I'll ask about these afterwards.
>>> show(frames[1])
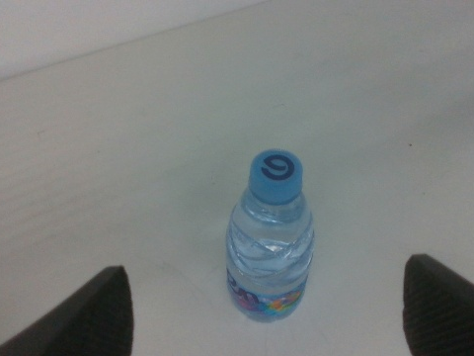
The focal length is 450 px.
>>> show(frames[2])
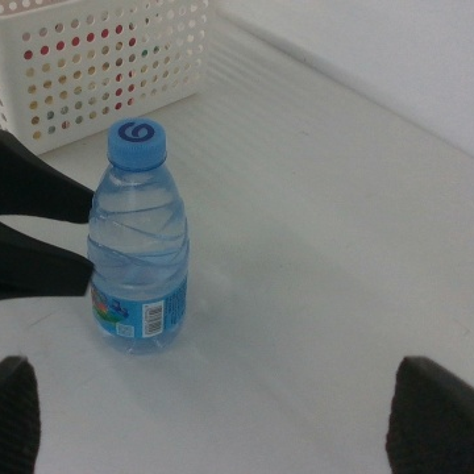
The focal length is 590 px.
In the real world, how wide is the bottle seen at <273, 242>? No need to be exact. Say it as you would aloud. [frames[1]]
Sixty-four millimetres.

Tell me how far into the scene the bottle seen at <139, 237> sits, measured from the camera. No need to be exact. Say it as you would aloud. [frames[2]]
Three hundred thirty-one millimetres.

